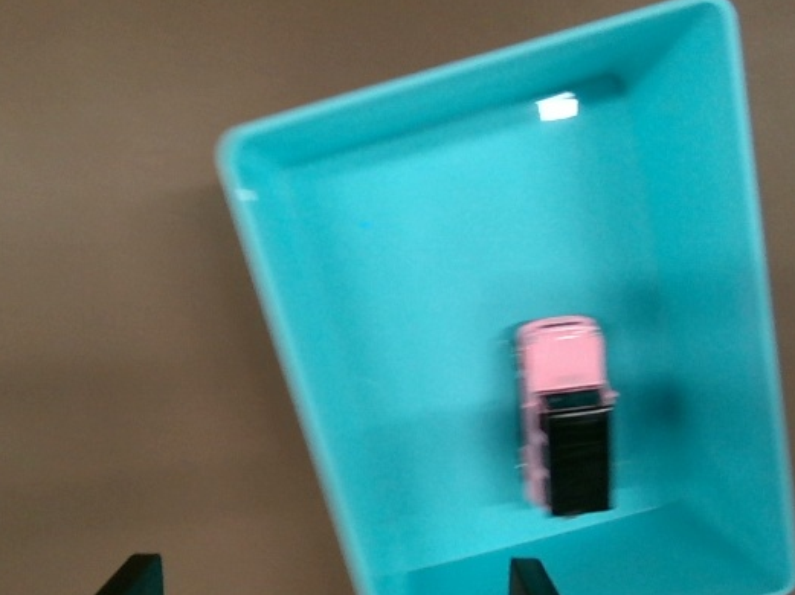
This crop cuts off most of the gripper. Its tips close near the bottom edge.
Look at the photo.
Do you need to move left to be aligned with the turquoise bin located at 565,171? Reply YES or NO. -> NO
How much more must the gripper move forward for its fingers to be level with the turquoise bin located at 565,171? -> 8.8 in
